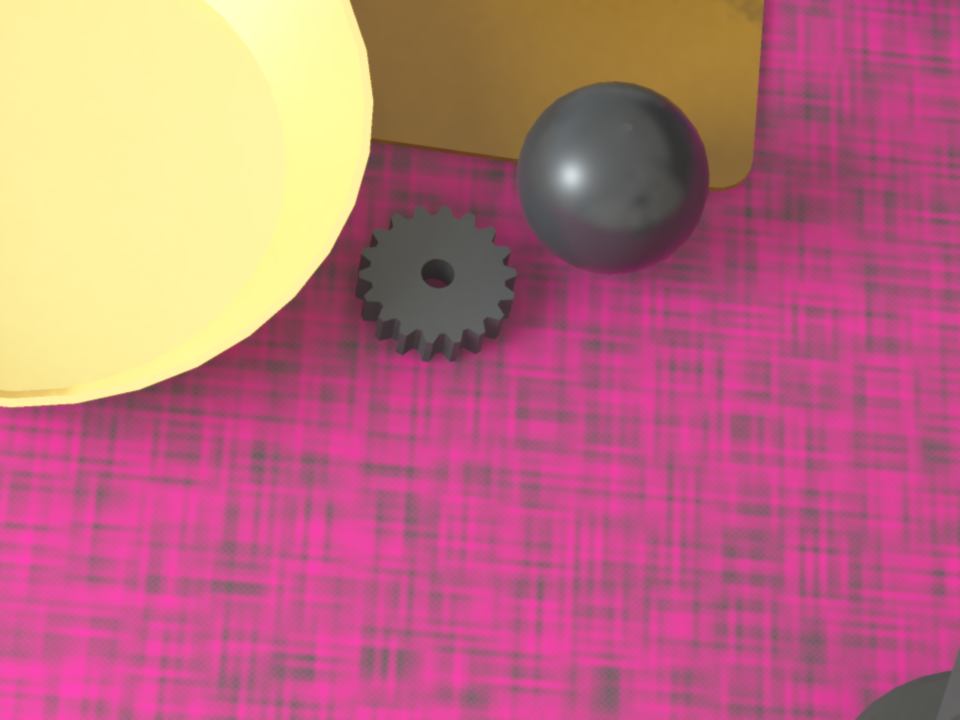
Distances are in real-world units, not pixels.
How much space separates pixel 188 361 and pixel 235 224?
8.8cm

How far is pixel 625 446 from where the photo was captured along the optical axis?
118.8 centimetres

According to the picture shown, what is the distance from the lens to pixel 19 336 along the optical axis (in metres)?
1.17

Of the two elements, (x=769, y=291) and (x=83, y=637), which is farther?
(x=769, y=291)

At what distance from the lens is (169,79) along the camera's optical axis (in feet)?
4.03

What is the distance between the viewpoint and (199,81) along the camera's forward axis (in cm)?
122.9

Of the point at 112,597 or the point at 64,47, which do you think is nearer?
the point at 112,597

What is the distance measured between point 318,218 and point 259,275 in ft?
0.10

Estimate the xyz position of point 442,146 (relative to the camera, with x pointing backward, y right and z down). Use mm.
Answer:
(-1233, -13, -76)

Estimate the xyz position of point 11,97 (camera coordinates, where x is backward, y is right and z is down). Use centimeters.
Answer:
(-121.7, -16.5, -9.2)

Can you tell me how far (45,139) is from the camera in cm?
121.1

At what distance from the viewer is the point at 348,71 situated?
3.926 feet

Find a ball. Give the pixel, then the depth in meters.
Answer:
(613, 178), 1.162 meters

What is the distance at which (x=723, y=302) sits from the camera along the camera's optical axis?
1.22 meters

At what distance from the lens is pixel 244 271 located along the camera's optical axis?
1195 mm

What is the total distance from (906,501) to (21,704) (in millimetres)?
310

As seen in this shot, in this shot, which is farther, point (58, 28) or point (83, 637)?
point (58, 28)

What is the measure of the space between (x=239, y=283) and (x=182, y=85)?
3.24 inches
